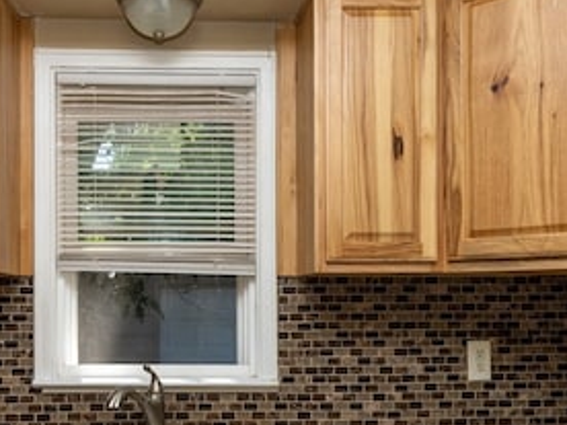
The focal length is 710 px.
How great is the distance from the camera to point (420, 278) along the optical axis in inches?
87.5

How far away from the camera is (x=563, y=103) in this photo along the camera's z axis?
1.76 meters

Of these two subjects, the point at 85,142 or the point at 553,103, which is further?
the point at 85,142

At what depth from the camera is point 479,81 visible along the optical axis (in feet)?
6.24

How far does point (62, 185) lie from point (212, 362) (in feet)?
2.33

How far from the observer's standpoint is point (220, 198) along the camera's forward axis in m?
2.20

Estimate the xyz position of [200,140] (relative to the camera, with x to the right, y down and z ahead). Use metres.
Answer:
(-0.26, -0.22, 2.22)

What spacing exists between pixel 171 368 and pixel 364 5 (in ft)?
3.77

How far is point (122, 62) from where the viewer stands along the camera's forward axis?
7.11ft

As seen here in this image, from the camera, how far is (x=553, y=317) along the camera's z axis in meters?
2.29

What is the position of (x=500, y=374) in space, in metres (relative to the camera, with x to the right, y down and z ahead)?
(0.65, 0.50, 2.23)

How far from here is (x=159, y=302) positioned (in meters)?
2.18

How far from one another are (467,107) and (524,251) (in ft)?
1.29

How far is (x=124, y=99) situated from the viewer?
218cm

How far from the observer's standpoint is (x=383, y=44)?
1963 mm

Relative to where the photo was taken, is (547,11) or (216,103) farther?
(216,103)

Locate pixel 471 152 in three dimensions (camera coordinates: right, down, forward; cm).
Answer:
(46, -14, 190)

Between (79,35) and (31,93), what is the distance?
22 cm

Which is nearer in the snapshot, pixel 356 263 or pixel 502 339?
pixel 356 263

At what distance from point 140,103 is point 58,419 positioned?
3.23ft

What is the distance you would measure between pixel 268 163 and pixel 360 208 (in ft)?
1.35
